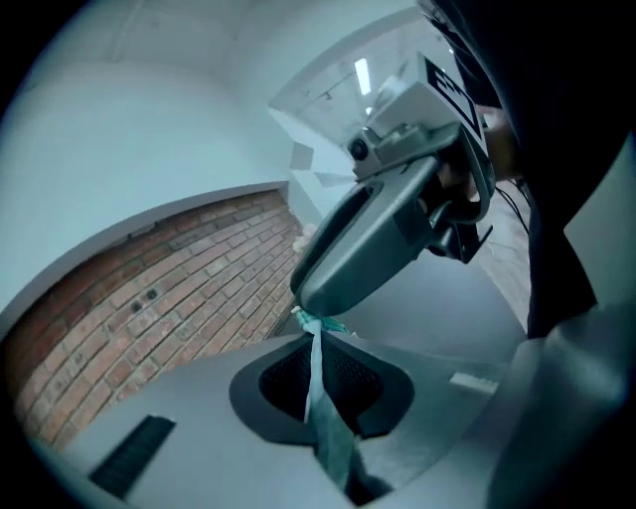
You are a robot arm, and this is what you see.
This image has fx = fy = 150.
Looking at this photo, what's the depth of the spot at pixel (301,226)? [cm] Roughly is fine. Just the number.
122
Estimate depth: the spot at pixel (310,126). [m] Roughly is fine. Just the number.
2.48
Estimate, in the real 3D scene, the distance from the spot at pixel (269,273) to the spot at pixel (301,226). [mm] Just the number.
558
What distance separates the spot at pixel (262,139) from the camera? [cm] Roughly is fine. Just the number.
94
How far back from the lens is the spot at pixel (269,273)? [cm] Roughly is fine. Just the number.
80
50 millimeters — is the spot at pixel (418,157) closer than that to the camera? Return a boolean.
False
